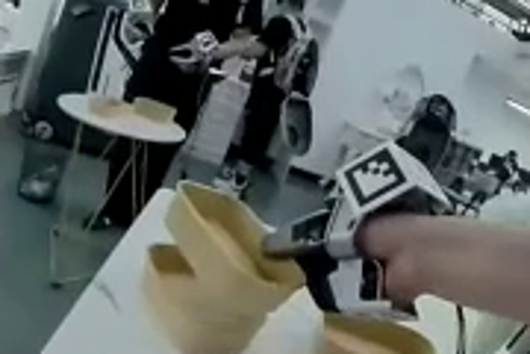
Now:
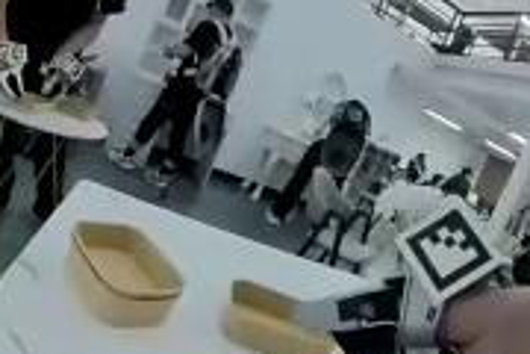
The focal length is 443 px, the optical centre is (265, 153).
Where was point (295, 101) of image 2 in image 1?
[373, 96]
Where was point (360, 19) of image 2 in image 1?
[437, 8]
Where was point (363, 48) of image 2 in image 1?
[442, 39]
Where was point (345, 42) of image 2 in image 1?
[423, 33]
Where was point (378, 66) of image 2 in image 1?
[458, 57]
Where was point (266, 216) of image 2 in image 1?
hidden
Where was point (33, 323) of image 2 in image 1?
[111, 352]
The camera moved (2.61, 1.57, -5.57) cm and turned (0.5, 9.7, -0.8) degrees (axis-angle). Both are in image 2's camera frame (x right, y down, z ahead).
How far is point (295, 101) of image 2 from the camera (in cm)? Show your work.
Same point in image 1: (373, 96)
Lens distortion: small
Without the rotation = (373, 96) rotated by (-0.5, -9.7, 0.8) degrees = (297, 102)
Disparity in x = 297 - 295 = 2 px, too small to triangulate
Depth ≈ 474.0 cm
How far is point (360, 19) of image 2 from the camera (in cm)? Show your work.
Same point in image 1: (437, 8)
Lens distortion: too large to triangulate
Depth ≈ 479.1 cm
